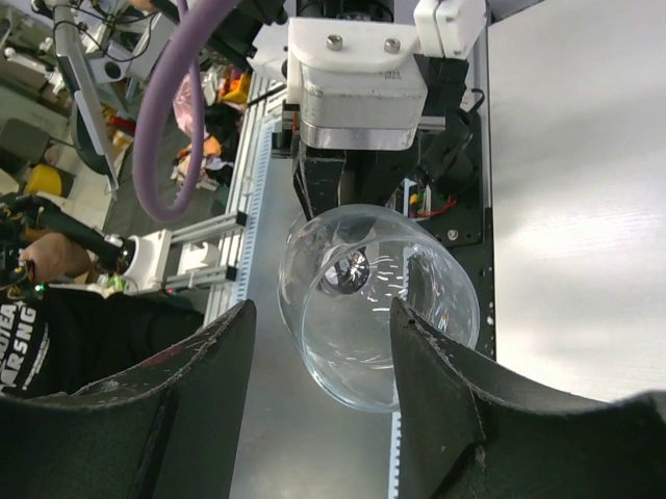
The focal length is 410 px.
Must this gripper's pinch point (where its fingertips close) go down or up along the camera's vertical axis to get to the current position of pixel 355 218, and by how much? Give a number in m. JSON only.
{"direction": "up", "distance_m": 0.034}

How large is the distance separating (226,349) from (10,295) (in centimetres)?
99.9

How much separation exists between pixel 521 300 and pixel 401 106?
0.39 meters

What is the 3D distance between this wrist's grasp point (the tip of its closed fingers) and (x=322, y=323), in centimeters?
1.4

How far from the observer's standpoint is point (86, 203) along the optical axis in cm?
410.3

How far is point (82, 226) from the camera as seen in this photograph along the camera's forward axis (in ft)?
3.04

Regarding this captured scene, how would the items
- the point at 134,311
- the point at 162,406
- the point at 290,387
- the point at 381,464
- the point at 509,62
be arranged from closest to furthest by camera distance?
the point at 162,406 < the point at 381,464 < the point at 509,62 < the point at 290,387 < the point at 134,311

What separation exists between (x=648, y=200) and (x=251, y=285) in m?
0.62

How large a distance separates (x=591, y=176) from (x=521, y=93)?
6.26 inches

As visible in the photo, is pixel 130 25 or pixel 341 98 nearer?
pixel 341 98

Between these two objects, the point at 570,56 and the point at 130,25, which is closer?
the point at 570,56

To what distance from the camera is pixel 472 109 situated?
1.873 ft

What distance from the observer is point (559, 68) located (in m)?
0.52

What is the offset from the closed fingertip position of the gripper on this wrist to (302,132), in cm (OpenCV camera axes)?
(-0.8, -6.5, 0.3)

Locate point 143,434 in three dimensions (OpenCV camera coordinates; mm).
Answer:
(-26, 25, 56)

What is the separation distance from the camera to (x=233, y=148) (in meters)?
2.34

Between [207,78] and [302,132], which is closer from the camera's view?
[302,132]

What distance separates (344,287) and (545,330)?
0.36m

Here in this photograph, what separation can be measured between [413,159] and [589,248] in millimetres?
331

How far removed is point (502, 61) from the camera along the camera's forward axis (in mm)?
573

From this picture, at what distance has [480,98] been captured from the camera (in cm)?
57.5

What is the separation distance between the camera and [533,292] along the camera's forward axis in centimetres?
45.6

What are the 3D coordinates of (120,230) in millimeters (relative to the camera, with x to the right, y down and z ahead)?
(-1780, -190, 3391)

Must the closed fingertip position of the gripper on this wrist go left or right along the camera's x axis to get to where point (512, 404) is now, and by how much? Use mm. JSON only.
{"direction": "right", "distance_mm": 30}

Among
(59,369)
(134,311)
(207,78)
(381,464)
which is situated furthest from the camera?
(207,78)

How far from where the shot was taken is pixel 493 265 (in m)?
0.49

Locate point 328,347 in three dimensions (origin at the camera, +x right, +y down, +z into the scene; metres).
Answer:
(-0.002, 0.037, 0.159)
